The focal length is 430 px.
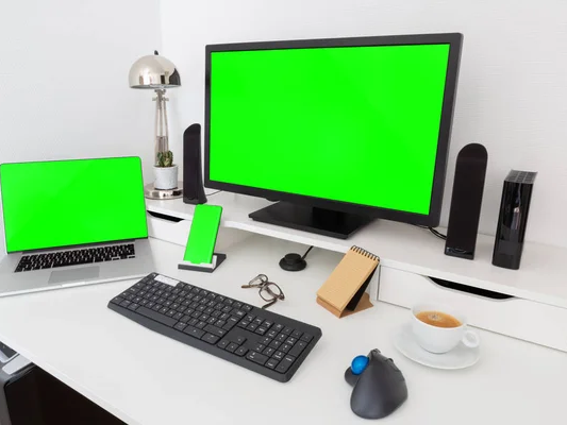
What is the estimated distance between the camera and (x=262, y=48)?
39.3 inches

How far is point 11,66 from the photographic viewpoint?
1.12 metres

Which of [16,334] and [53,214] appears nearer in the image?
[16,334]

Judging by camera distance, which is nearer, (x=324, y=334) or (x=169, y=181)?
(x=324, y=334)

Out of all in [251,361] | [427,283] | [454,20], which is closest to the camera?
[251,361]

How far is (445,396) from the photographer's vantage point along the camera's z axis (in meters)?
0.62

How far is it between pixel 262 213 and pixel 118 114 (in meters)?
0.66

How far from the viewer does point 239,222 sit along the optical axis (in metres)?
1.07

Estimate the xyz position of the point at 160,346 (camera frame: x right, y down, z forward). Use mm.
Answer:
(-212, 231, 730)

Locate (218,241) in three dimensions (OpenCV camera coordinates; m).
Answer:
(-0.17, 0.08, 1.12)

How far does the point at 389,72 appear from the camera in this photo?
85 centimetres

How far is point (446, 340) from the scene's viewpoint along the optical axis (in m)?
0.68

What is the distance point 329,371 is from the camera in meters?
0.68

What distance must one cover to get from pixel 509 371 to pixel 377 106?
0.54 metres

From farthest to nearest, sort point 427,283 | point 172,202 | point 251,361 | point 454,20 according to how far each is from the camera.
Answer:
point 172,202 → point 454,20 → point 427,283 → point 251,361

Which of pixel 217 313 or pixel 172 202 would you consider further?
pixel 172 202

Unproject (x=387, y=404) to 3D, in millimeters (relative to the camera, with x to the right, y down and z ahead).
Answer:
(142, 262, 581)

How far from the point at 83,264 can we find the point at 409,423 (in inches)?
31.3

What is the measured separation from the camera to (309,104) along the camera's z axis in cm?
96

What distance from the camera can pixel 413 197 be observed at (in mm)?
865

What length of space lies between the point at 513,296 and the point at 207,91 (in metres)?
0.84

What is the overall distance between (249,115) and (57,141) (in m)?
0.61

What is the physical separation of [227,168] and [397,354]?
634 millimetres
